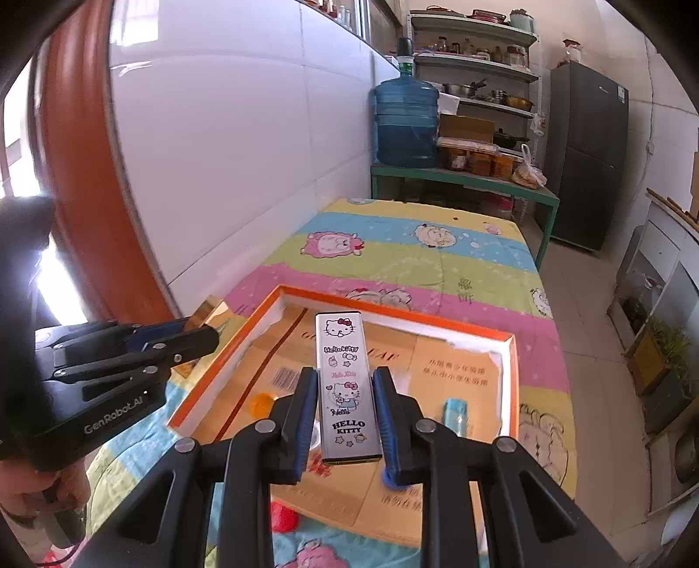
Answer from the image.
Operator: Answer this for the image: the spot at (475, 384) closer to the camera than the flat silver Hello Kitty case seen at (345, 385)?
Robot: no
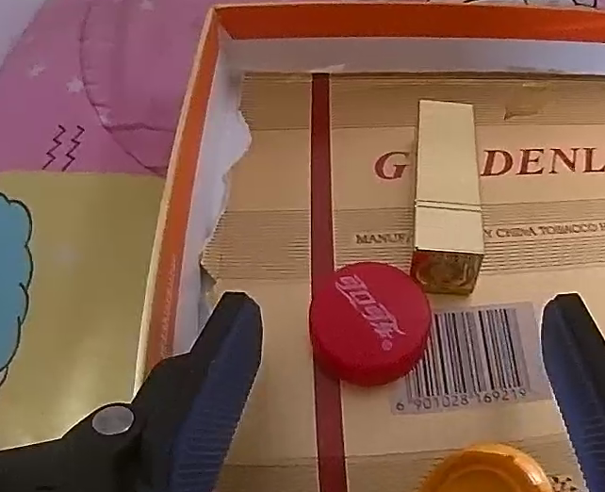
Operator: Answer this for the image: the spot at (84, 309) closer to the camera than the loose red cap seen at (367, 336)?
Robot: no
